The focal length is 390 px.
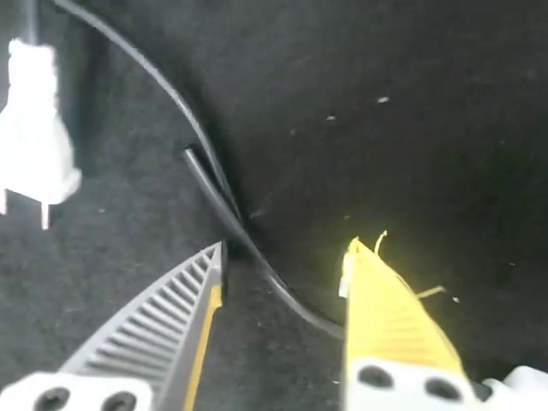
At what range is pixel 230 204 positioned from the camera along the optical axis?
0.383ft

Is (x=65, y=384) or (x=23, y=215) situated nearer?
(x=65, y=384)

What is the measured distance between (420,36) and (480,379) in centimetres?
11.5

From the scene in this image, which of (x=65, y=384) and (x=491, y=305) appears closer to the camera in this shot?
(x=65, y=384)

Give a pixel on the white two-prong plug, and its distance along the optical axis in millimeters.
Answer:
(33, 145), 97 millimeters

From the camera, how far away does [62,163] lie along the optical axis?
0.333 feet

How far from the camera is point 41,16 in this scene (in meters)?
0.101

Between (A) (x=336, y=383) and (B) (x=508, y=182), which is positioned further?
(A) (x=336, y=383)

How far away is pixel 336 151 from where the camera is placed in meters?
0.112

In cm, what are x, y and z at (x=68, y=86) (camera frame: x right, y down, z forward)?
(-5.3, -3.0, 10.7)

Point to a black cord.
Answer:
(171,94)

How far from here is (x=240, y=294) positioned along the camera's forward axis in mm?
125

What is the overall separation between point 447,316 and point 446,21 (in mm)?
89

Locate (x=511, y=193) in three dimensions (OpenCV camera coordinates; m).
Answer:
(0.072, -0.001, 0.115)

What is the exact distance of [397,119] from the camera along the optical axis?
0.109 meters

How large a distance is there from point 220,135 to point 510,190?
8.6 centimetres

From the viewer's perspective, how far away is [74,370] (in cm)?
7.7

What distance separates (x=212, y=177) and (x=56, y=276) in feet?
0.197

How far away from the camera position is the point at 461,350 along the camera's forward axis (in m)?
0.131
